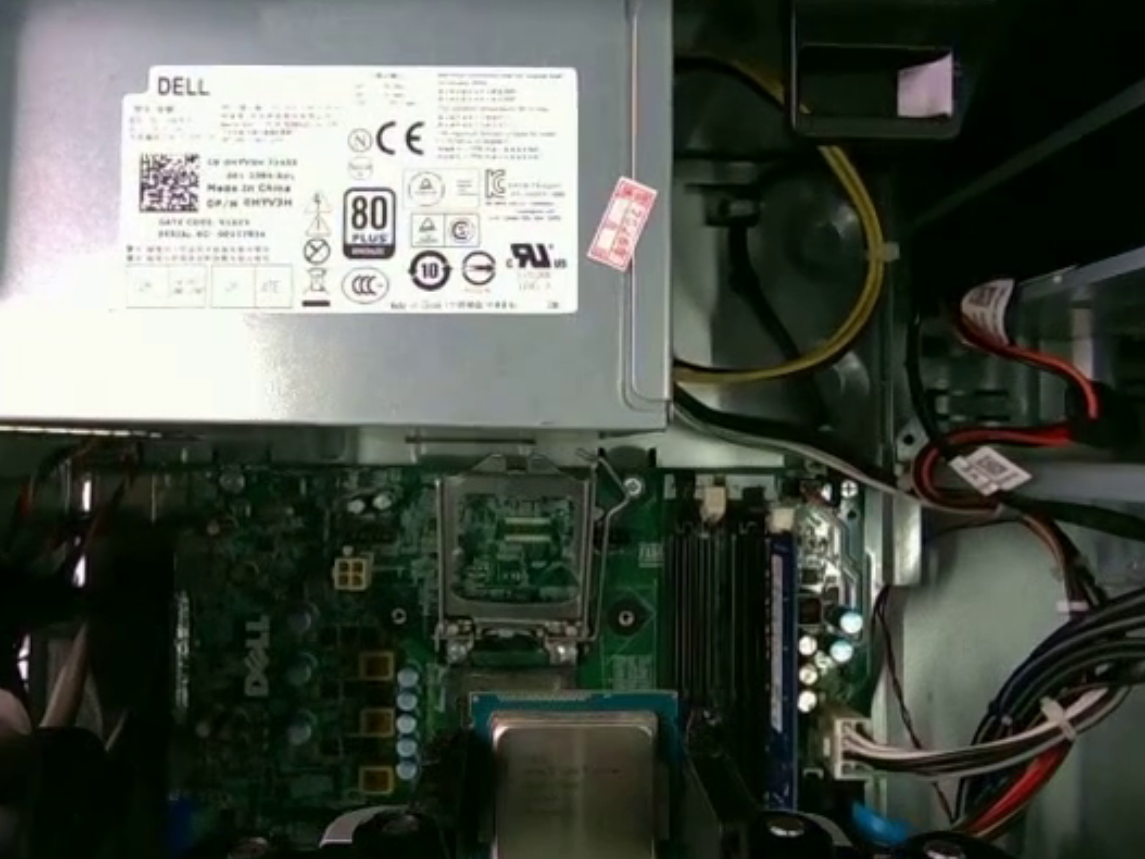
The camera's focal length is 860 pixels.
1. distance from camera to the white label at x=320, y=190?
approx. 5.7 inches
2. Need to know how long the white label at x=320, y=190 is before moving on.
approx. 3.0 inches
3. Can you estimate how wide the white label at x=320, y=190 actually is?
approx. 1.6 inches
